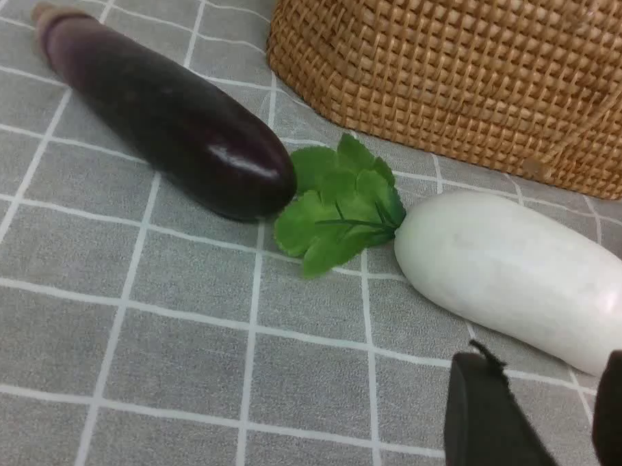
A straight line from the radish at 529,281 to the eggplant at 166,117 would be 158 millimetres long.
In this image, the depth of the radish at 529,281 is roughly 242 millimetres.
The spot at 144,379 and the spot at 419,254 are 119 millimetres apart.
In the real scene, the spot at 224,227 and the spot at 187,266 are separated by 30 millimetres, point to point.
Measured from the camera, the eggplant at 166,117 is 251 millimetres away.
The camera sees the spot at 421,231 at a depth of 254 millimetres.
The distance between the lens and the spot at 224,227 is 267 millimetres.
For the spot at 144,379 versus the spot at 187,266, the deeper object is the spot at 187,266.
